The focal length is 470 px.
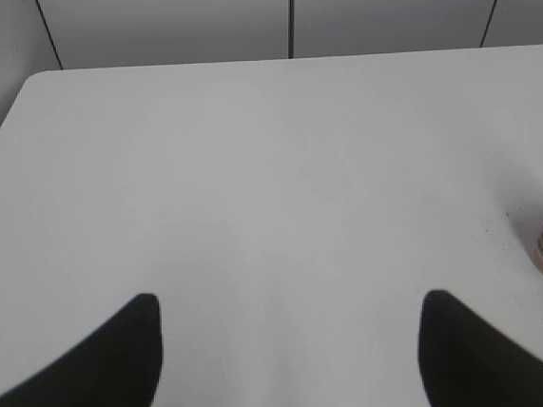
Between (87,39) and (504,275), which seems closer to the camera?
(504,275)

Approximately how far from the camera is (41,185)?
0.533m

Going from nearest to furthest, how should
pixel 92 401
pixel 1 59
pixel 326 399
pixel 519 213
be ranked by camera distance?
pixel 92 401 < pixel 326 399 < pixel 519 213 < pixel 1 59

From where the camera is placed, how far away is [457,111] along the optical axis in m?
0.619

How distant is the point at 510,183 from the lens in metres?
0.520

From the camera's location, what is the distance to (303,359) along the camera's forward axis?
1.247 feet

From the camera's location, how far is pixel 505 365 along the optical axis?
84 mm

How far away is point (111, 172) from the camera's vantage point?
54.6 centimetres

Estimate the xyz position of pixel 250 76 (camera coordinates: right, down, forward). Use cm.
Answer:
(-3.1, -18.8, 68.8)

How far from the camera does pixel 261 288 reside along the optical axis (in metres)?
0.428

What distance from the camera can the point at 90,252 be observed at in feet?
1.520

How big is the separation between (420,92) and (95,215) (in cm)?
45.7

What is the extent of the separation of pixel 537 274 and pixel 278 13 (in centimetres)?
55.6

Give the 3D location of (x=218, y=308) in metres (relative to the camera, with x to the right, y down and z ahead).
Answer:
(-0.047, 0.092, 0.414)

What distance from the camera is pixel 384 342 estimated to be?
389 mm

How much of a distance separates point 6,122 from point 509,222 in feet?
2.037

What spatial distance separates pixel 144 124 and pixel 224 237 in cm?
22.9

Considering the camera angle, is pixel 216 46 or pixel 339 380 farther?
pixel 216 46

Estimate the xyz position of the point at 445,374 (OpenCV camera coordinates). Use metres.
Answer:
(0.038, 0.037, 0.104)

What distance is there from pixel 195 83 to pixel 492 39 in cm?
54.0

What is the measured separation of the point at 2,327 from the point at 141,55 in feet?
1.745

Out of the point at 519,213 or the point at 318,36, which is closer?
the point at 519,213

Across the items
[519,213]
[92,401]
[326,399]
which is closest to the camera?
[92,401]
